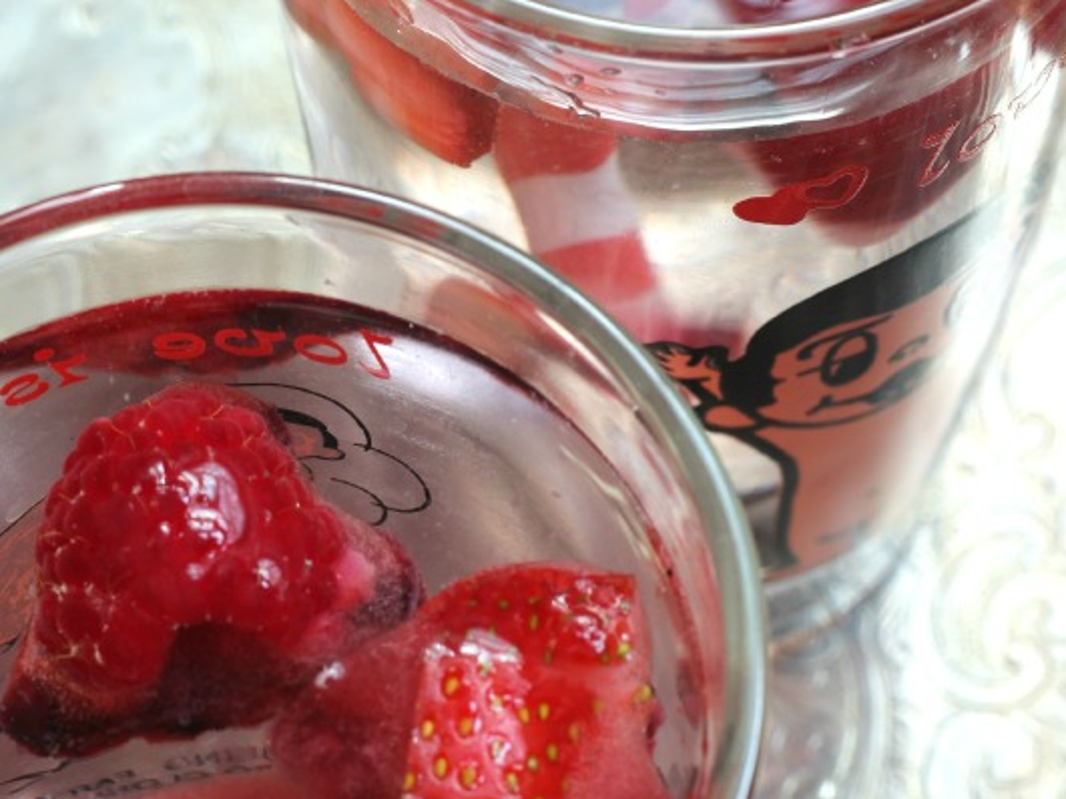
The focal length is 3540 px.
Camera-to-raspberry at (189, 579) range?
The raspberry at (189, 579) has a depth from the camera of 28.8 cm.
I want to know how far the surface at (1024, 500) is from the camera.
Measured from the camera, the surface at (1024, 500) is 41.8 cm away.
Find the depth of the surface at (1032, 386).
The distance between the camera and the surface at (1032, 386) comes out to 42.5 cm.
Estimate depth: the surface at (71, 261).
The surface at (71, 261) lies at roughly 30.3 cm from the camera.
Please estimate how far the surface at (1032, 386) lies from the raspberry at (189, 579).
The distance of the surface at (1032, 386) from the raspberry at (189, 579) is about 16.4 cm.
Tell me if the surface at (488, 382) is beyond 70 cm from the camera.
no
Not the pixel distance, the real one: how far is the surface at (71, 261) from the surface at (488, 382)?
The 3D distance between the surface at (71, 261) and the surface at (488, 382) comes to 3.7 cm.
